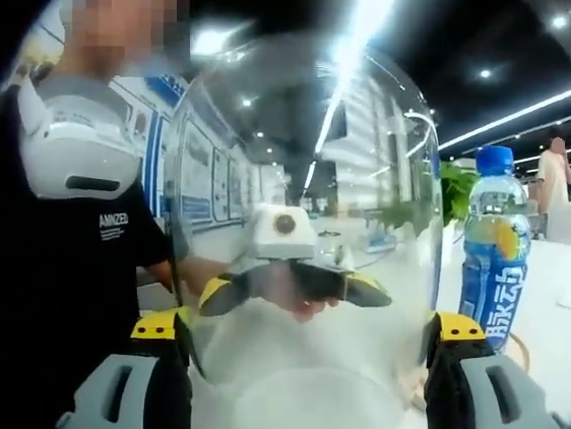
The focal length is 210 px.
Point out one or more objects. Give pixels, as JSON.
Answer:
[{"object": "bottle", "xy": [495, 249]}, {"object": "cover", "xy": [304, 215]}]

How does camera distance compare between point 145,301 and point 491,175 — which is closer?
point 491,175

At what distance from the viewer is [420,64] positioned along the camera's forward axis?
1843mm

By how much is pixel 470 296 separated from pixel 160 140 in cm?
227.4

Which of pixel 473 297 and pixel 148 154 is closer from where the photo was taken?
pixel 473 297

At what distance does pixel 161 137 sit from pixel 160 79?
0.607m

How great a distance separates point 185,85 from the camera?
2.076m

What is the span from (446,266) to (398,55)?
8.800 feet

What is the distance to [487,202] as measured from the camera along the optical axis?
11.6cm

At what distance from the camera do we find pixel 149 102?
1.472 meters

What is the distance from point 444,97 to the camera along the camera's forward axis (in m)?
2.274

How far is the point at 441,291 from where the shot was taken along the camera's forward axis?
1.070 ft

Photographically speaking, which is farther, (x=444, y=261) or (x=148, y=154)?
(x=148, y=154)

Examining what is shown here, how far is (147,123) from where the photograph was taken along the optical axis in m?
1.511

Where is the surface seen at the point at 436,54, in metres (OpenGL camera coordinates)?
(1.763, 1.964, -1.553)

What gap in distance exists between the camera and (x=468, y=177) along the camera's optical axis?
0.415m

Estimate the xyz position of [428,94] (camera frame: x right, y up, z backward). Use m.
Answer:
(2.134, 1.863, -2.359)

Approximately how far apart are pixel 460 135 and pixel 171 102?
5007 millimetres
